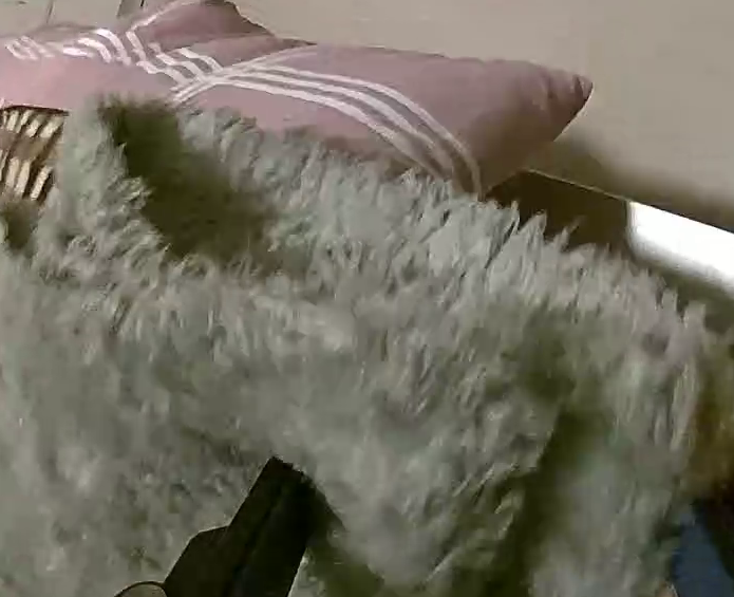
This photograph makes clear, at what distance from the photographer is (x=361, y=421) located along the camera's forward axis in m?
0.101

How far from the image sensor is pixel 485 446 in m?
0.092

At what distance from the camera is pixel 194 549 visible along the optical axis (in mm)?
88

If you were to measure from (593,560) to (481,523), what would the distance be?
0.019 metres

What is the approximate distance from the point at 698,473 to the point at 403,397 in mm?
46

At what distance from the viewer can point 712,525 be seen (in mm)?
79

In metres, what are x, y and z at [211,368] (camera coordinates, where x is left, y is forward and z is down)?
(0.028, 0.113, 0.012)

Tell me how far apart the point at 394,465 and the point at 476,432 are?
0.014m

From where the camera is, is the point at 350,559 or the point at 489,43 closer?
the point at 350,559

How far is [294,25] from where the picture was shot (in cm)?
97.8

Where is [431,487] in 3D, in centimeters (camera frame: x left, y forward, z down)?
(-0.9, 9.3, 2.8)

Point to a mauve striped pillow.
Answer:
(297, 92)

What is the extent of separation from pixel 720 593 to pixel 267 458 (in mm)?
76

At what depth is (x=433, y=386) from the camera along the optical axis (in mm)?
96

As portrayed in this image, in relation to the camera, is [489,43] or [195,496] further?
[489,43]

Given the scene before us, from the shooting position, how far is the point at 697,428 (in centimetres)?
8.5

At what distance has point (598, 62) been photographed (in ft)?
1.950
